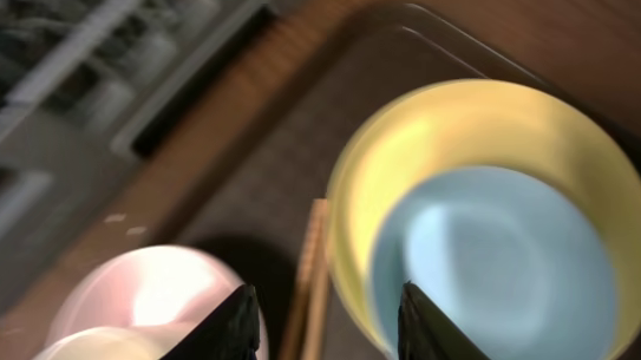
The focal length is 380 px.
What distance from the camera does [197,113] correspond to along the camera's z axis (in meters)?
0.286

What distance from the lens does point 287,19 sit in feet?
0.976

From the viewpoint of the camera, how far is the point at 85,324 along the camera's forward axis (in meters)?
0.216

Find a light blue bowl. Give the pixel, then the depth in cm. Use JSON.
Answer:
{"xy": [498, 274], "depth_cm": 23.2}

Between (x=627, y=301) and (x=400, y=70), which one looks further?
(x=400, y=70)

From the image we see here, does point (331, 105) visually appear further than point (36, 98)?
Yes

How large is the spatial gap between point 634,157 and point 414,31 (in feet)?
0.547

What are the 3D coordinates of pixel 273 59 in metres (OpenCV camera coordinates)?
(-0.036, -0.091, 0.289)

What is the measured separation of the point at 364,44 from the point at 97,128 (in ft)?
0.622

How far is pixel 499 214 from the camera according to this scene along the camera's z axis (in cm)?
23.4

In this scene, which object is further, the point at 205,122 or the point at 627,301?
the point at 205,122

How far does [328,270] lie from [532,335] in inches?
4.84

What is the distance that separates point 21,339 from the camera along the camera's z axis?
0.265m

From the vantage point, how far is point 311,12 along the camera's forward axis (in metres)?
0.297

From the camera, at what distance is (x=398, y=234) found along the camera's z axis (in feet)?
0.760

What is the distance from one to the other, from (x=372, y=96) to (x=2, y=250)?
259 millimetres

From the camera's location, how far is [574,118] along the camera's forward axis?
237mm

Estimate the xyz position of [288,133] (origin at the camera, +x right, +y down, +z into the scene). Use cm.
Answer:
(-2.2, -3.3, 27.2)
